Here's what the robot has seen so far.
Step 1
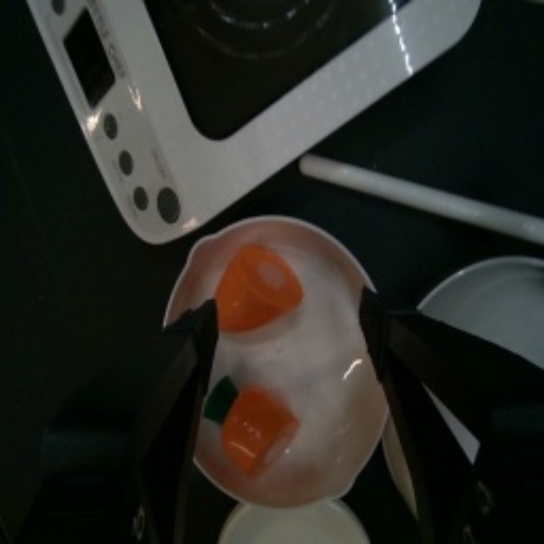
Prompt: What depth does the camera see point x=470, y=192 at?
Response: 21.7 centimetres

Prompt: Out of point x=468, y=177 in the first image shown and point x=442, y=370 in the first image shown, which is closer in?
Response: point x=442, y=370 in the first image shown

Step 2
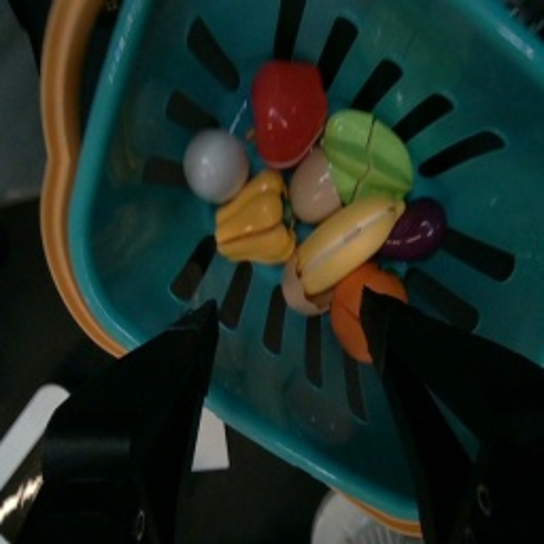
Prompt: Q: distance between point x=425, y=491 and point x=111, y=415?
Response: 9.0 centimetres

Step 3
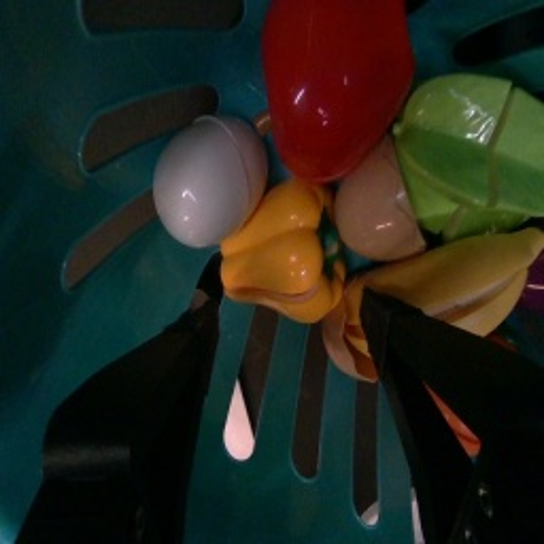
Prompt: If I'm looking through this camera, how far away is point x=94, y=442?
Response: 7.0 centimetres

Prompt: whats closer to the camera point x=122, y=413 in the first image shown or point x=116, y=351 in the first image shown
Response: point x=122, y=413 in the first image shown

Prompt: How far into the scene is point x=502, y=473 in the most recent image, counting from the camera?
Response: 7.0 centimetres

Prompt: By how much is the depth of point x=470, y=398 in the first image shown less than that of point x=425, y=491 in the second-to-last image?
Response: 2.3 centimetres

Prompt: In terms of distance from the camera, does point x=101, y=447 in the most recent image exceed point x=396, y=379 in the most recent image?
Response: no

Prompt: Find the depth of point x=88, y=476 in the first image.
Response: 7.0 centimetres

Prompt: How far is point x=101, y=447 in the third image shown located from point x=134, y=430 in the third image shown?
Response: 0.7 centimetres

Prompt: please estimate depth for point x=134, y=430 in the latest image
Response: 7.1 centimetres

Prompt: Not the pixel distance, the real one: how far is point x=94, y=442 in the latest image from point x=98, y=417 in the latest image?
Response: 0.4 centimetres

